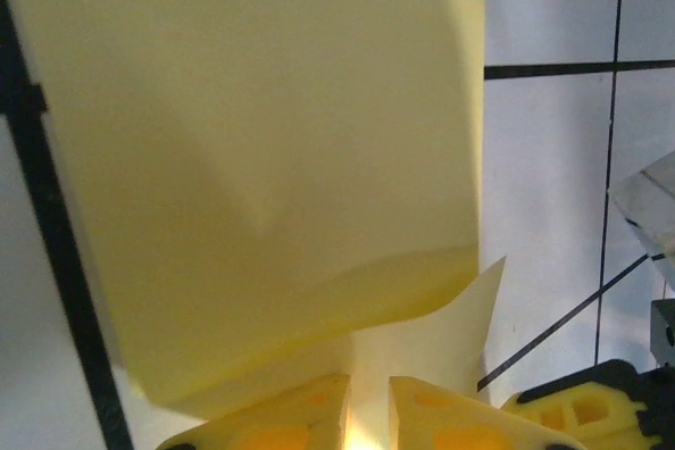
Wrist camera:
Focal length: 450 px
From the fingertips, the distance to the paper at (261, 151) comes to 5.4 cm.
